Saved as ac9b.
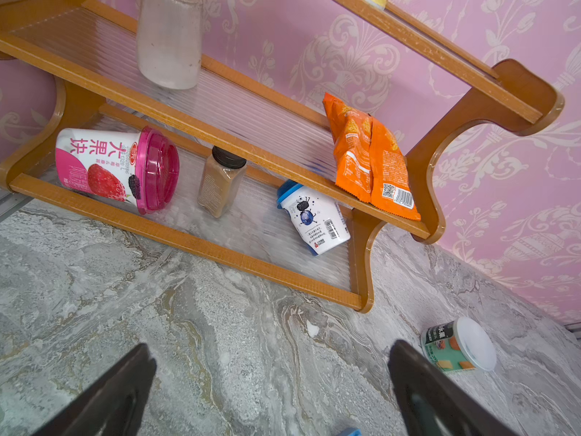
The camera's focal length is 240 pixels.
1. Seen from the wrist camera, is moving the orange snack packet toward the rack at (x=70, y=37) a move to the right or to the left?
left
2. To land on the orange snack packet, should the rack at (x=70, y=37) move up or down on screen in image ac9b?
down
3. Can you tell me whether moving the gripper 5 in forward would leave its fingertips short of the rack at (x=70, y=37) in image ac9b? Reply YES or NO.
YES
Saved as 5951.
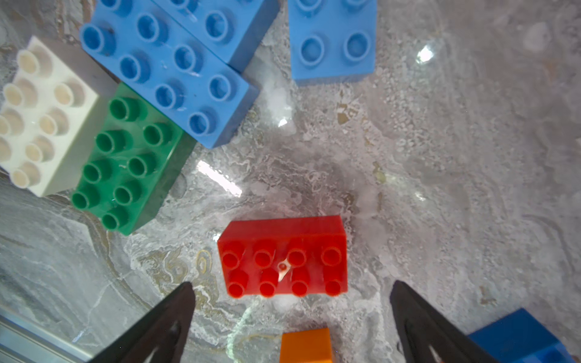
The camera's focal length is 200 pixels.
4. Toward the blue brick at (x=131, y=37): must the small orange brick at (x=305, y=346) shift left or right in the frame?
left
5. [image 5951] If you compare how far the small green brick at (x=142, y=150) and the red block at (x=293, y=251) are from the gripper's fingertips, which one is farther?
the small green brick
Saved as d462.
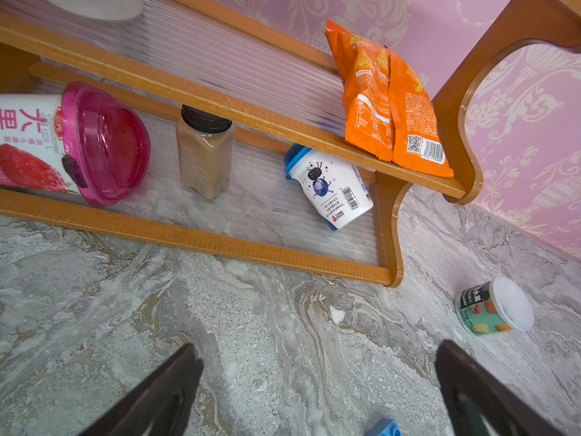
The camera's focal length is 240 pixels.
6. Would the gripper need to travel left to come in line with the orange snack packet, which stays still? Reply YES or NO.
NO
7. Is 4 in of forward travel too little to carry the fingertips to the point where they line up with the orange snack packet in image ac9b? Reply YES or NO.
YES
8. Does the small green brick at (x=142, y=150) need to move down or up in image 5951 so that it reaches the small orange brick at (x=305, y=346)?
down
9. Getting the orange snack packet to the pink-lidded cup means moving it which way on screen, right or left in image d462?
left
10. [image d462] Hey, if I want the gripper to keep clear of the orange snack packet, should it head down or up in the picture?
down
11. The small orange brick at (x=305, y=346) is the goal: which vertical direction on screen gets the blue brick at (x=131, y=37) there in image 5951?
down
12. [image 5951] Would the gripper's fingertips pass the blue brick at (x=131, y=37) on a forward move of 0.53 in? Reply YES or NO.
NO
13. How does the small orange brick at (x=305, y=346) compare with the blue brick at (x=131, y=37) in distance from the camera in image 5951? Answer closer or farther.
farther
